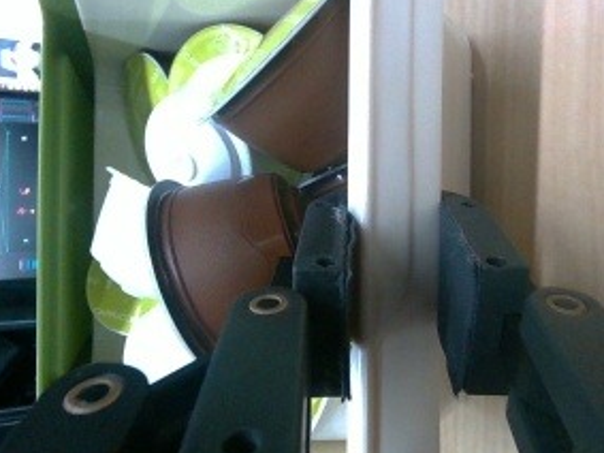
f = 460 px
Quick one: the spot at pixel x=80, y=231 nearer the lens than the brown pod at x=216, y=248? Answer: no
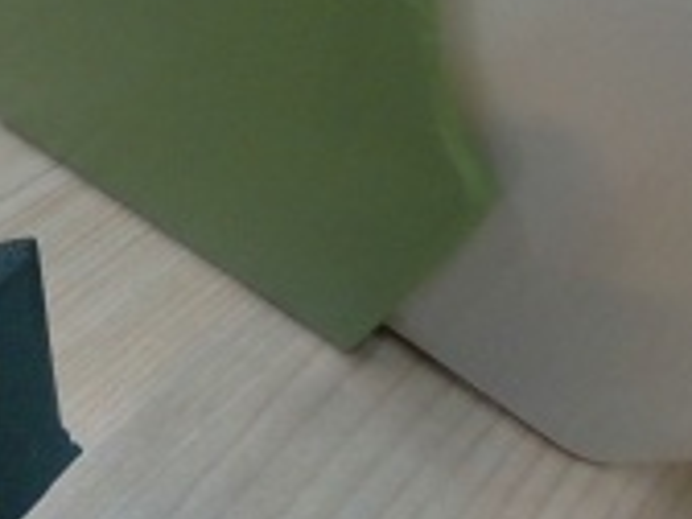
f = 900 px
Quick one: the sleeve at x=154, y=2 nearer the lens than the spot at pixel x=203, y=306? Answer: yes
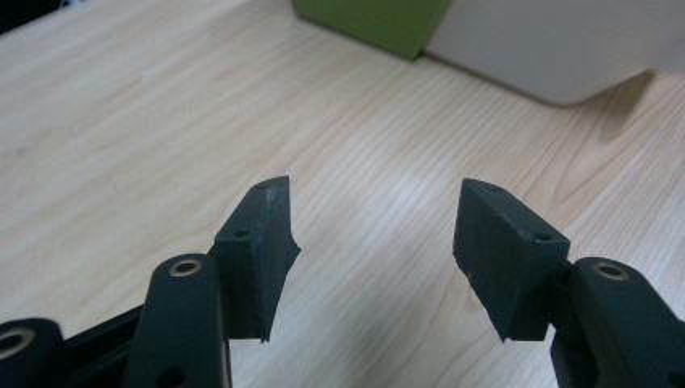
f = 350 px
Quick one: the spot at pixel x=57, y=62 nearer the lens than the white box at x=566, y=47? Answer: no
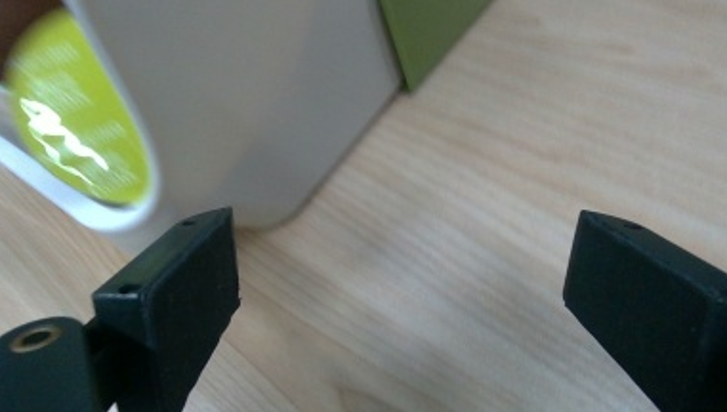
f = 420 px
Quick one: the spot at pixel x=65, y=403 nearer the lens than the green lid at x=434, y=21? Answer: yes
